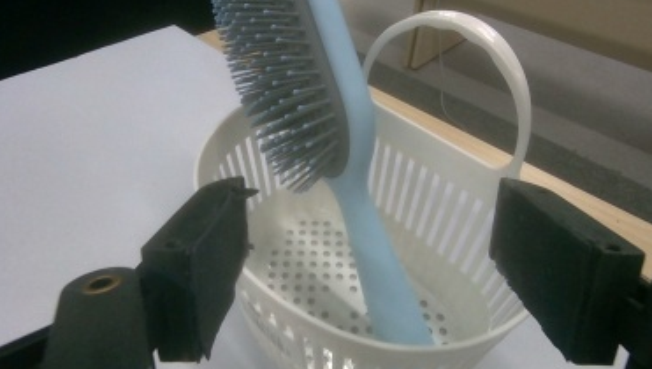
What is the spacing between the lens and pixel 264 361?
0.21 metres

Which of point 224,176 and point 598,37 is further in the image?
point 598,37

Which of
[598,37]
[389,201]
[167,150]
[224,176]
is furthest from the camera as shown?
[598,37]

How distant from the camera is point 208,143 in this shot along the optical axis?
181 millimetres

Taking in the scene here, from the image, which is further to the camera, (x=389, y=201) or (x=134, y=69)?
(x=134, y=69)

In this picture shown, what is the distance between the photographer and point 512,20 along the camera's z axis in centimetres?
149.6

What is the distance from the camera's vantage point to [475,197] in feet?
0.61

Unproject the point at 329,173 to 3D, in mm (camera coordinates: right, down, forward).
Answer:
(2, -5, 169)

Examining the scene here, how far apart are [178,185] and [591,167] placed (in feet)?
5.06

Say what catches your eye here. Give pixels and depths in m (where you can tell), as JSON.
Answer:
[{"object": "brush", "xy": [315, 113], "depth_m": 0.153}, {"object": "basket", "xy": [264, 151]}]

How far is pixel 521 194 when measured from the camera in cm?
8.9

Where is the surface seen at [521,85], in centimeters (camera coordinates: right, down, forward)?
(7.6, -3.9, 14.5)

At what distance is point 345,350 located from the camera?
0.12 meters

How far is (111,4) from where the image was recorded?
650 millimetres

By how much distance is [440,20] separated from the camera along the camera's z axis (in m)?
0.15

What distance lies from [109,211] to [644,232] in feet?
1.40
